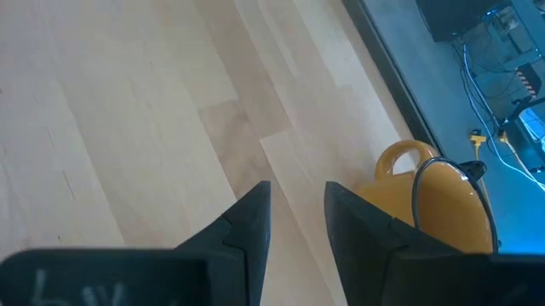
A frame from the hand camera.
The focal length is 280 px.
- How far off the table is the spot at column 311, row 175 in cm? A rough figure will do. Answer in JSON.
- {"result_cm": 0}
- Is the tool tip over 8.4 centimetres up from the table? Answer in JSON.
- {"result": true}
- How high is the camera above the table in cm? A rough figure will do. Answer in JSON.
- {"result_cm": 23}
